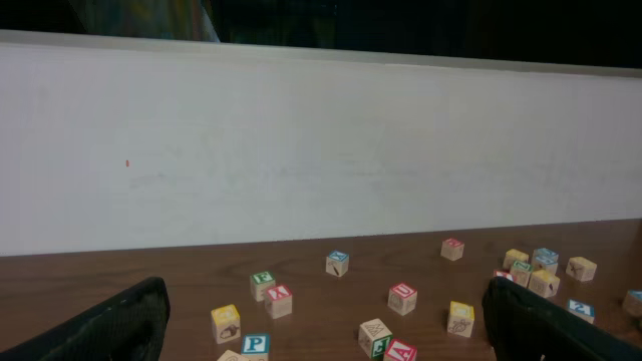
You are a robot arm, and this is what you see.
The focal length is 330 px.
[INFO] sensor-to-cube at pixel (226, 317) distance: 41.1 cm
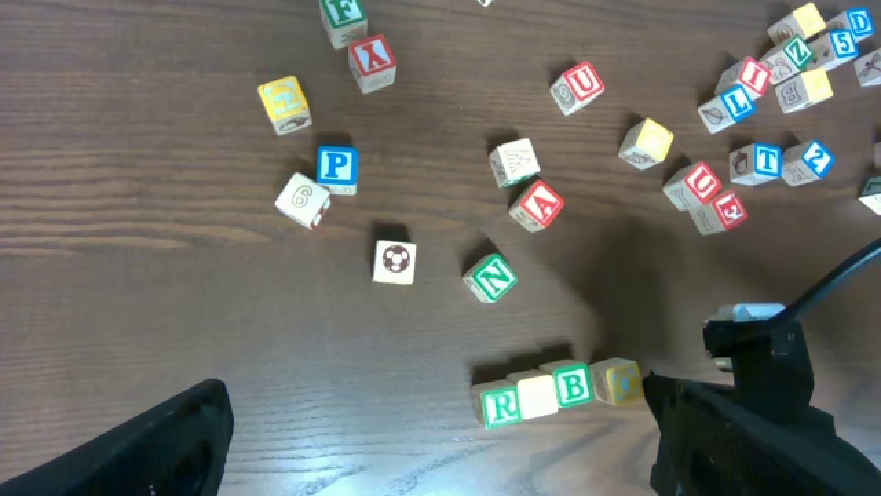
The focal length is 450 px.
[INFO] sensor-to-block at pixel (282, 98) distance: 33.9 cm
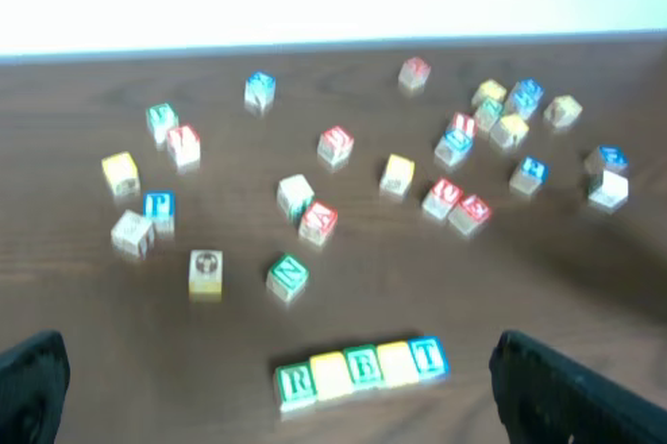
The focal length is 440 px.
[INFO] sensor-to-block at pixel (289, 273) distance: 41.7 cm
